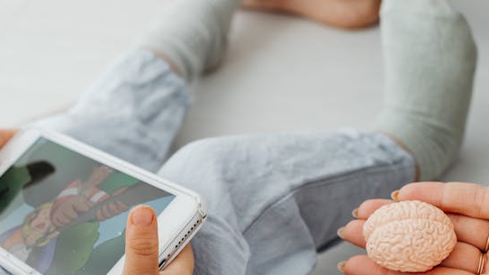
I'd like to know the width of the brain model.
2.2 inches
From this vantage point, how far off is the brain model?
22.6 inches
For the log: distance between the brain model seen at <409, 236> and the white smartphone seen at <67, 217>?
8.5 inches
